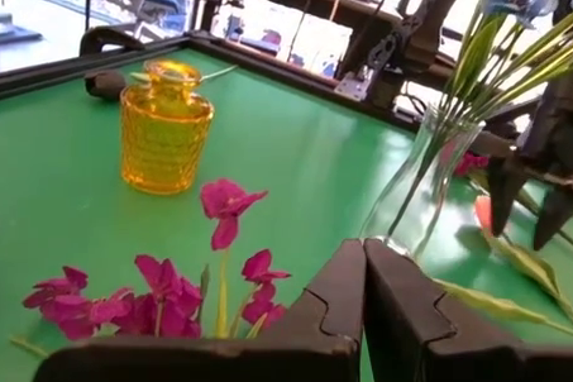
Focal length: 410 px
[request] can u tell if the yellow vase seen at (166,117) is left or right of gripper
[reply] Left.
[request] How far forward of the tool tip is the yellow vase seen at (166,117), along the tool axis?
[reply] Approx. 8.9in.
